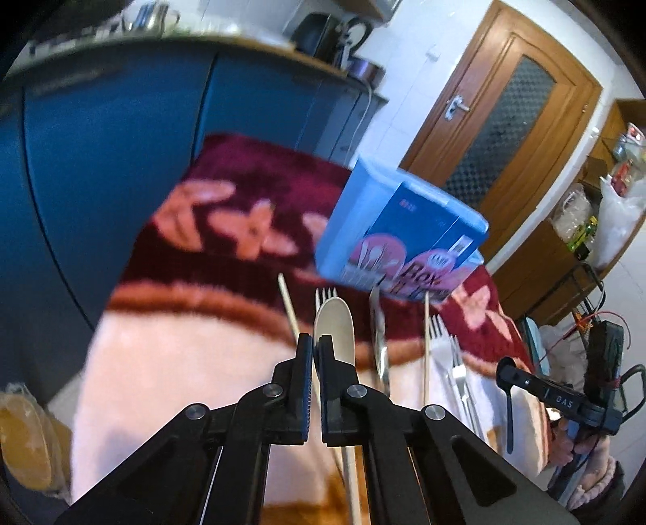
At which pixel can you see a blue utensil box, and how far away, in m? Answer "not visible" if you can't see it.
x=397, y=234, 0.21 m
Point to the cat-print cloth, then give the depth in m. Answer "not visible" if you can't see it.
not visible
